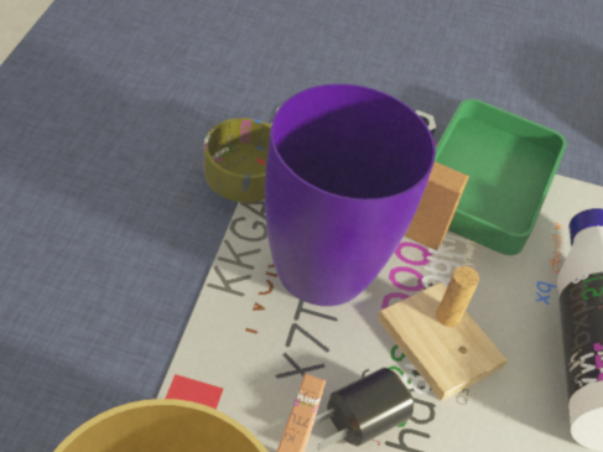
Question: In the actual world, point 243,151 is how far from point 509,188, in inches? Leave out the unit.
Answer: 7.0

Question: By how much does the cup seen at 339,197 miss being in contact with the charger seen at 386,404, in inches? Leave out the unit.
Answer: 1.9

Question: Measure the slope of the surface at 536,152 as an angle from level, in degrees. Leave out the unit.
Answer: 1

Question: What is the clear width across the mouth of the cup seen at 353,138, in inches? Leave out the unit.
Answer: 3.2

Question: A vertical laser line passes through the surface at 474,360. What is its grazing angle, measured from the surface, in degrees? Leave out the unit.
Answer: 90

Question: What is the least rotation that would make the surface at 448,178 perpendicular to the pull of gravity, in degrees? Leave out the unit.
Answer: 1

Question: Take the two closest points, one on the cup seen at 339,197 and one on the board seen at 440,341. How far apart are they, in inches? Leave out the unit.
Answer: 0.6

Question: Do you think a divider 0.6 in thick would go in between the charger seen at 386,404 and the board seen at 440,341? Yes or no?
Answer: Yes

